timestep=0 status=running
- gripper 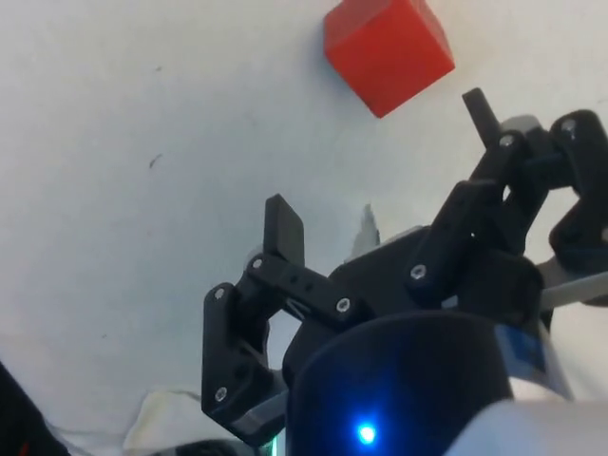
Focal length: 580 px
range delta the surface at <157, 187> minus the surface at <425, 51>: 0.130 m
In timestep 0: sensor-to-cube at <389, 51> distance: 0.293 m
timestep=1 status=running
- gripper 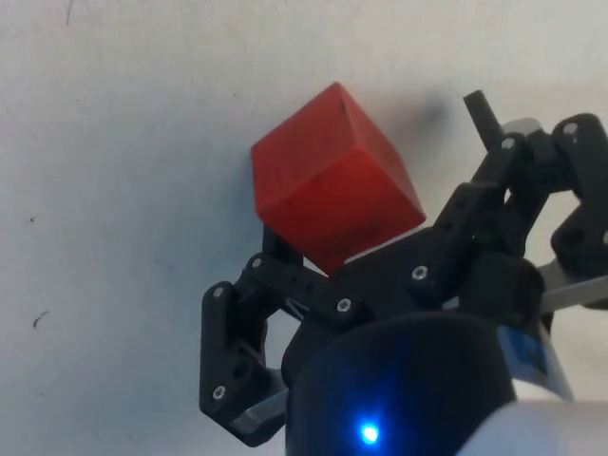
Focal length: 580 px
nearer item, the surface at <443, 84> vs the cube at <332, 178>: The cube at <332, 178>
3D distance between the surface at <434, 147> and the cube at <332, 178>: 0.079 m
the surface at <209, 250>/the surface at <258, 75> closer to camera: The surface at <258, 75>
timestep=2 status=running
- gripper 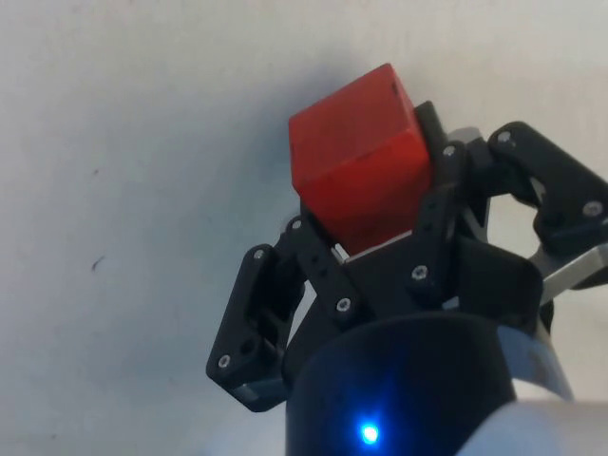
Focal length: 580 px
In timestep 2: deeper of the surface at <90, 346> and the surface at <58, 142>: The surface at <90, 346>
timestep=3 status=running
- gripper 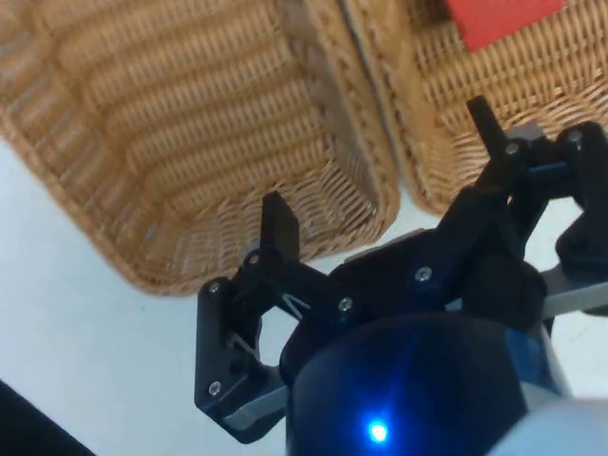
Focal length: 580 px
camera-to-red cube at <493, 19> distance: 0.291 m
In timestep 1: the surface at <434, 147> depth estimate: 0.268 m
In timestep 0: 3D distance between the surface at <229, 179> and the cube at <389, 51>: 0.163 m
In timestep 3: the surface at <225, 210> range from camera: 0.430 m
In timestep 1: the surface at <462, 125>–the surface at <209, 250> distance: 0.136 m
